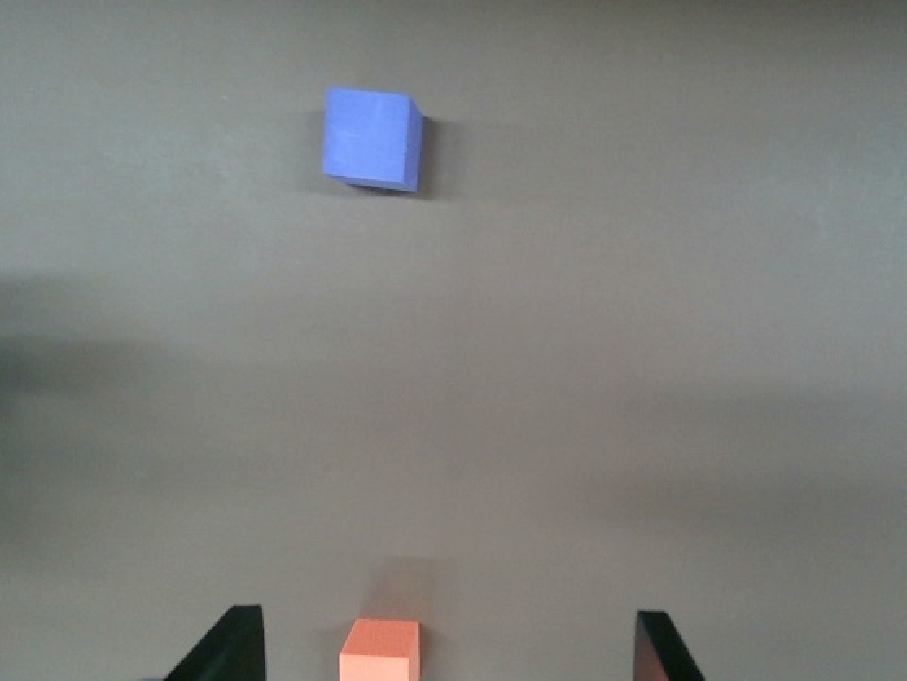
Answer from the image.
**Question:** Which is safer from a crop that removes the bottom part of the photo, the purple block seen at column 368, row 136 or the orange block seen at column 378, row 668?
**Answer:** the purple block

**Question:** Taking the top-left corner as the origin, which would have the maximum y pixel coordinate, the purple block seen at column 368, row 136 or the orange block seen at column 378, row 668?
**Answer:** the orange block

